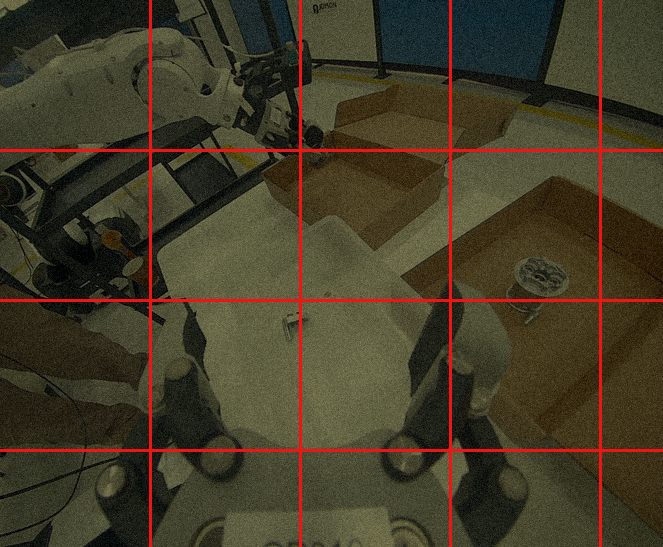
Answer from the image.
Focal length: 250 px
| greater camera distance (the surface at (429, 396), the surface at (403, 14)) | the surface at (403, 14) |
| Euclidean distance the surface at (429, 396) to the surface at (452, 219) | 44.1 cm |
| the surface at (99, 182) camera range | 69.5 cm |
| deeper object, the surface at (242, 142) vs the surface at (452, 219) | the surface at (242, 142) |
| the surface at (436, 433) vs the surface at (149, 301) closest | the surface at (436, 433) |
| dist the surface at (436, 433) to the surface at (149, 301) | 106.5 cm |
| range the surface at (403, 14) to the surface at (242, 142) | 168.4 cm |
